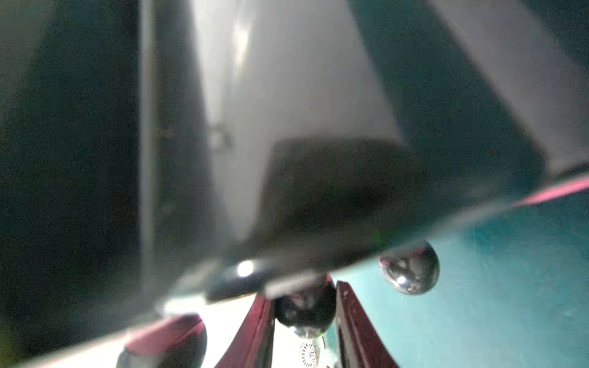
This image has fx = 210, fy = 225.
fingertips to the drawer knob at pixel (306, 314): 0.4 in.
